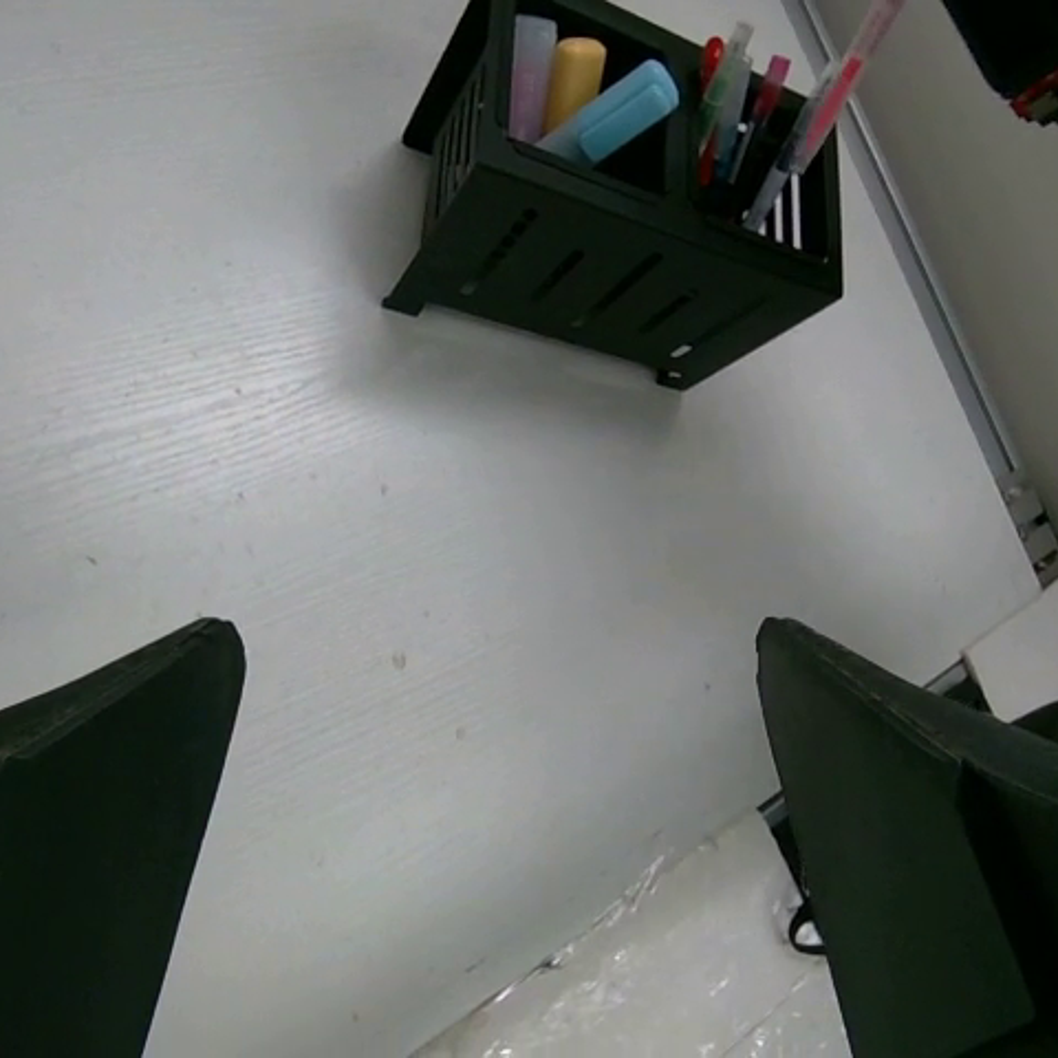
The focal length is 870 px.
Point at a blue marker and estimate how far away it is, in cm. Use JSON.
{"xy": [620, 113], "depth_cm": 36.6}
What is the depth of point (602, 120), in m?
0.37
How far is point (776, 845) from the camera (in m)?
0.48
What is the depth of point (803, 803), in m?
0.13
